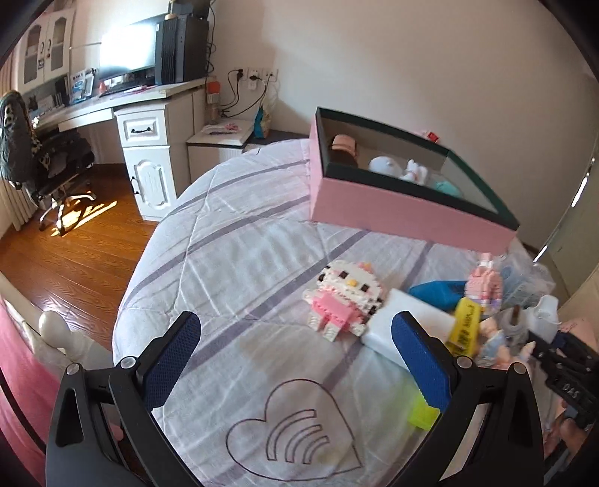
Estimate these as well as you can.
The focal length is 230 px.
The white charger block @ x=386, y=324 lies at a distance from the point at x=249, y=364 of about 8 cm.
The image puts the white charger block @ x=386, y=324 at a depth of 12 cm.
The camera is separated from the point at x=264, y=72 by 102 cm.
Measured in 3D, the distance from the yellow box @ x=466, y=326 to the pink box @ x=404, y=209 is 12 cm.
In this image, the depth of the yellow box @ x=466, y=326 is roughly 12 cm.
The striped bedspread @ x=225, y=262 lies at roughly 16 cm from the camera.
